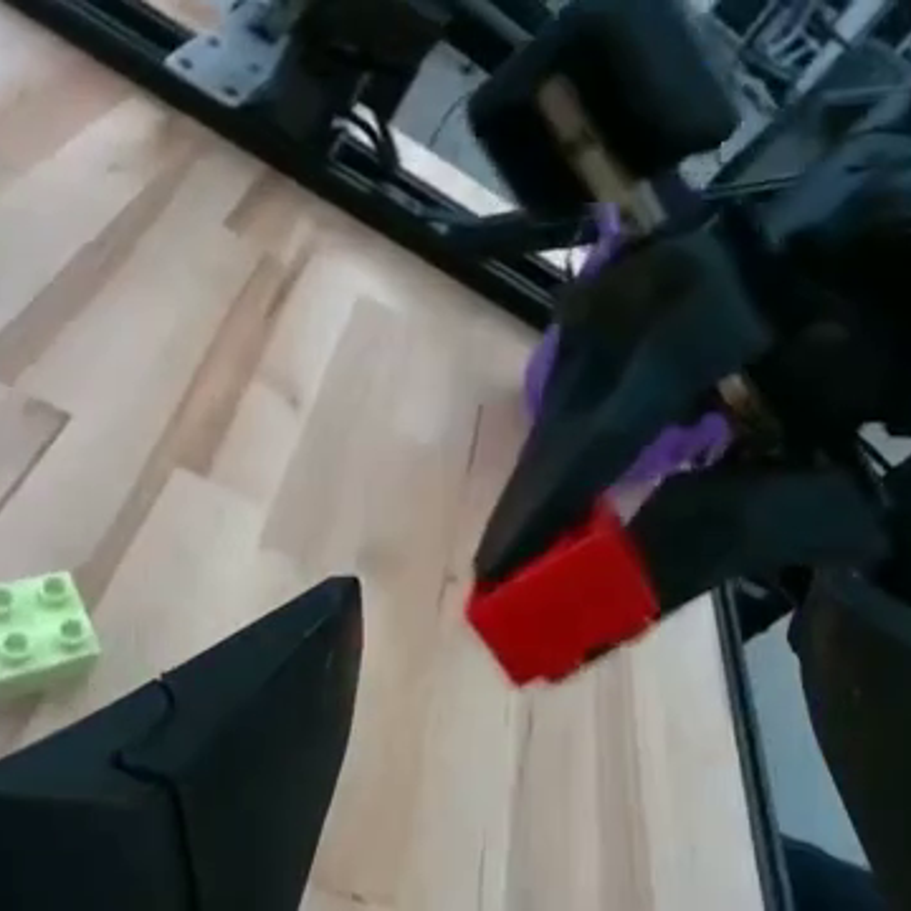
Which side edge, right or left, could the green block @ (24, 628) reach with the shorter sideways trip? Answer: left
Would the claim 'the green block @ (24, 628) sits to the left of the small red block @ (568, 608) from the camera's view' be accurate? Answer: yes
